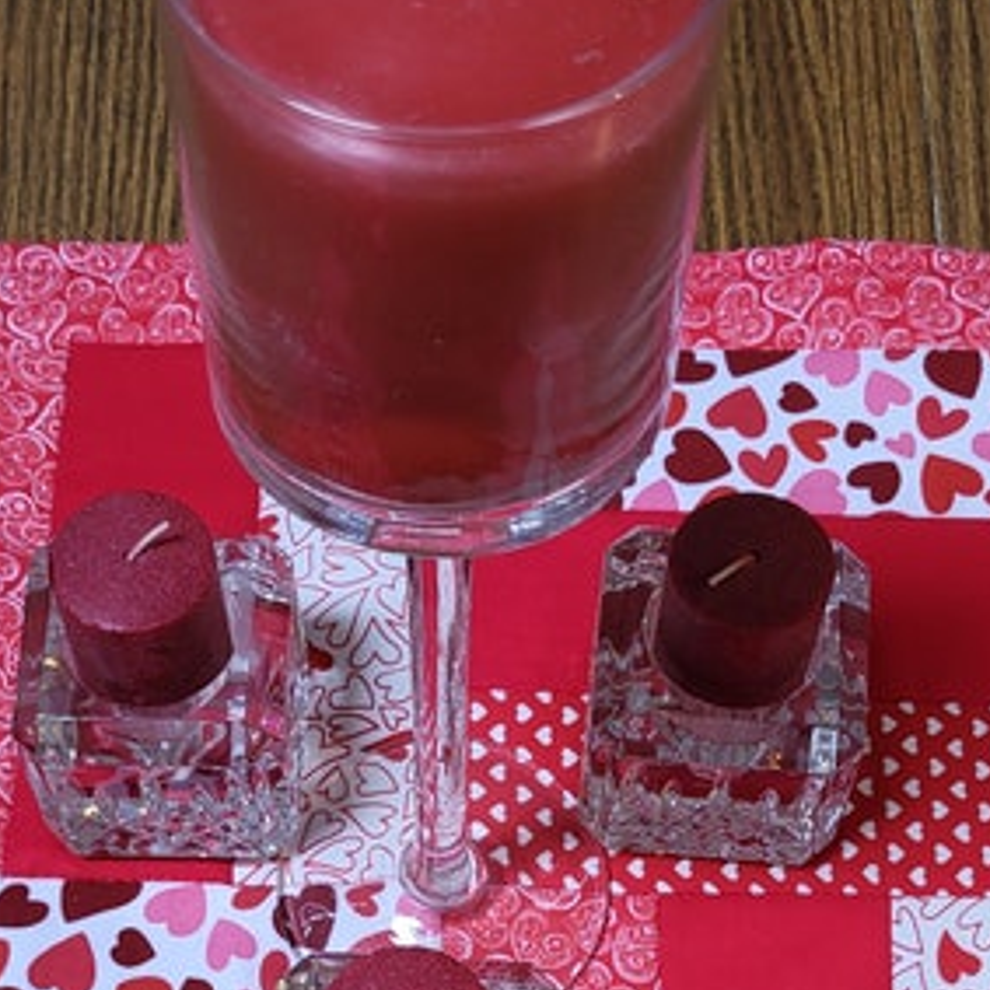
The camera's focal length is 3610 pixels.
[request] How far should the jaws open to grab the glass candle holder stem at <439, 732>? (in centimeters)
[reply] 1.1 cm
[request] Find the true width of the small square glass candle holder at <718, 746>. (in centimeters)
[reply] 6.4 cm
